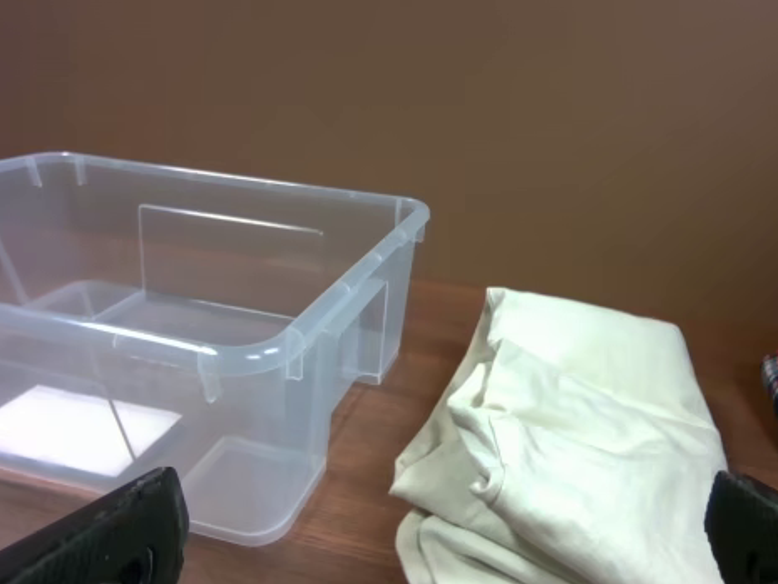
Q: How far would the fingers have to move in a straight line to touch the container at column 290, row 342? Roughly is fine. Don't use digits.
A: seventeen centimetres
